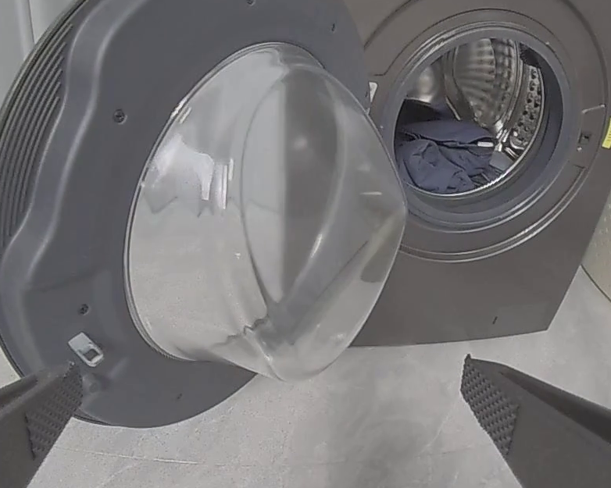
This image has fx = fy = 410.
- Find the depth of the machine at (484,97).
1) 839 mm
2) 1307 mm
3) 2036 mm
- 1)
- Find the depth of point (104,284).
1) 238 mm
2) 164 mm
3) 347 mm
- 1)
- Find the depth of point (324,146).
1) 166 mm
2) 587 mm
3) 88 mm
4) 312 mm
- 4)
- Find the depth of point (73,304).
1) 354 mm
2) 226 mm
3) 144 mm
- 2)
